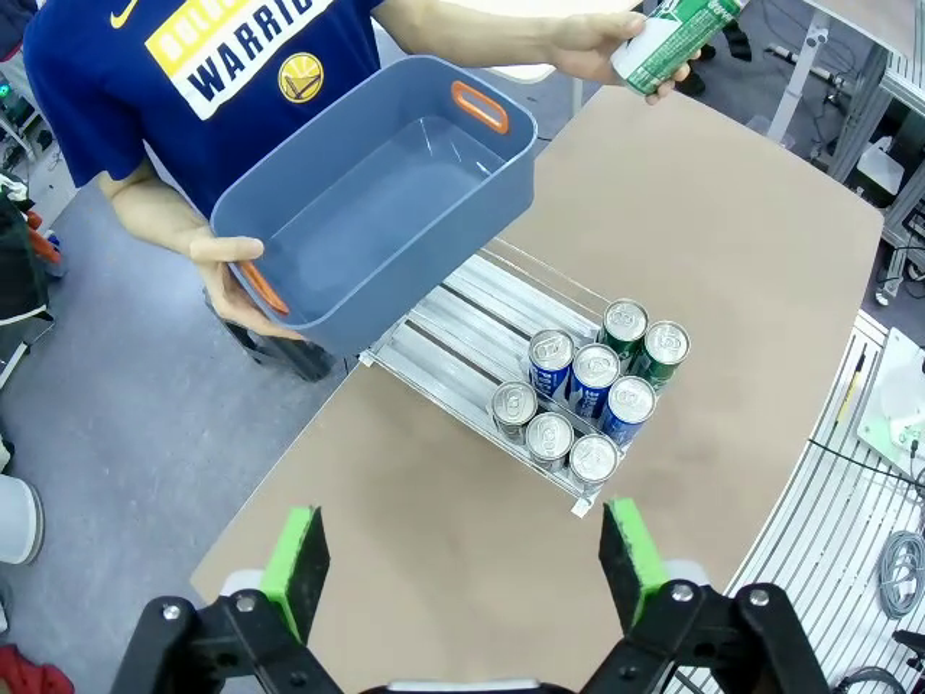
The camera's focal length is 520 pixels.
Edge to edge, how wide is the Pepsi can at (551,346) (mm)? 44 mm
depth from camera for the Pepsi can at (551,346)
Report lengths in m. 0.568 m
